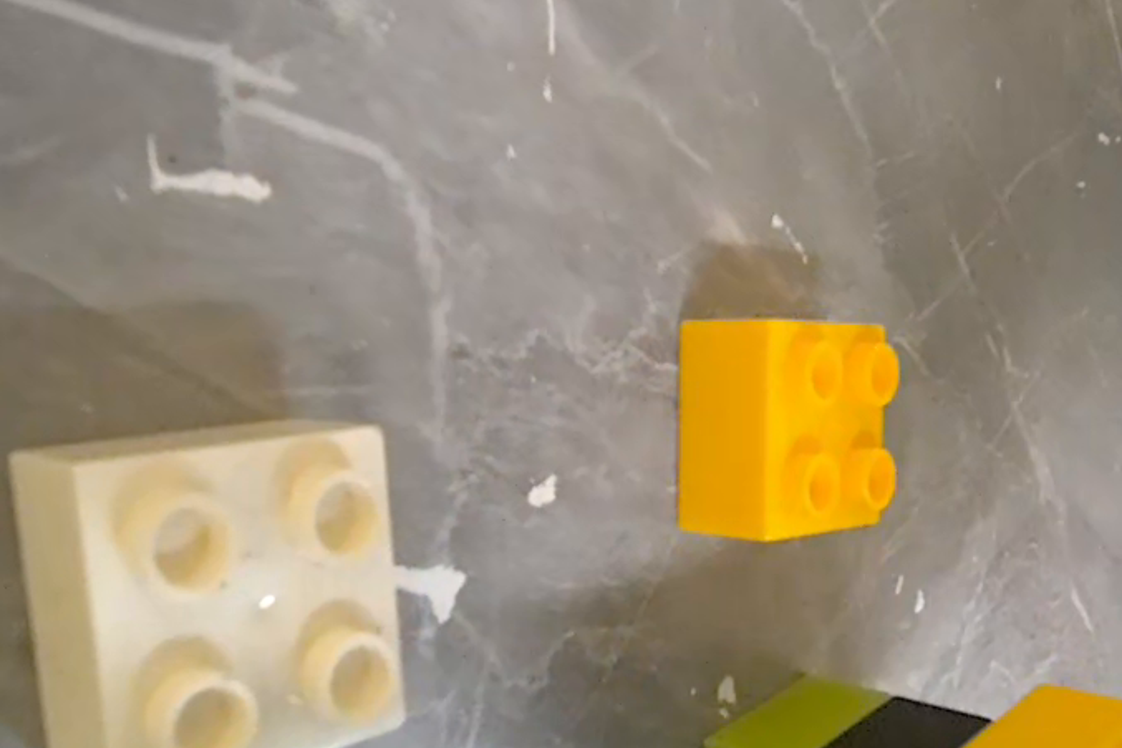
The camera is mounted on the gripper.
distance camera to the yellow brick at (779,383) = 7 inches
